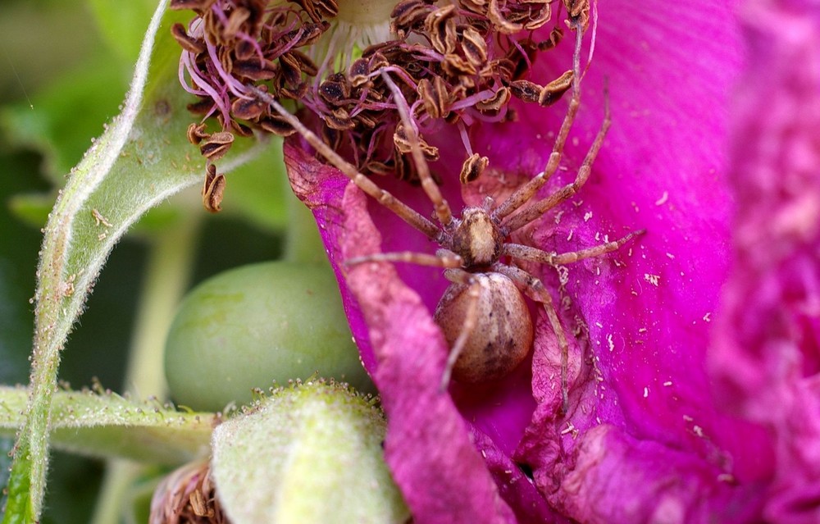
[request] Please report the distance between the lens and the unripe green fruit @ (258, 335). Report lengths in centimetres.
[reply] 9.0cm
